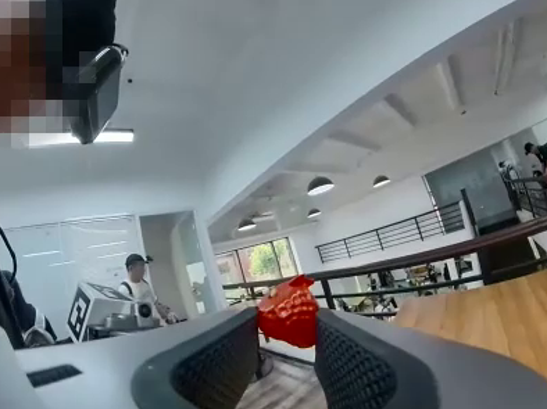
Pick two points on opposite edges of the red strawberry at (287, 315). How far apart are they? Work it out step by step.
True span ≈ 3.2 cm
Opposite edges: (285, 341), (290, 280)
Span in pixels = √((290 - 285)² + (341 - 280)²) = 61 px
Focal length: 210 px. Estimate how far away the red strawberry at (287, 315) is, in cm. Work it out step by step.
Depth = focal length × true span / span in pixels = 210 × 3.2 / 61 = 11.0 cm
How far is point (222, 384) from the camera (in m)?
0.072
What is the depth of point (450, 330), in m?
0.496
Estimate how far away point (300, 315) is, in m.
0.100
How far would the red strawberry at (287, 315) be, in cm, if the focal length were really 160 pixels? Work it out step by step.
Depth = focal length × true span / span in pixels = 160 × 3.2 / 61 = 8.4 cm
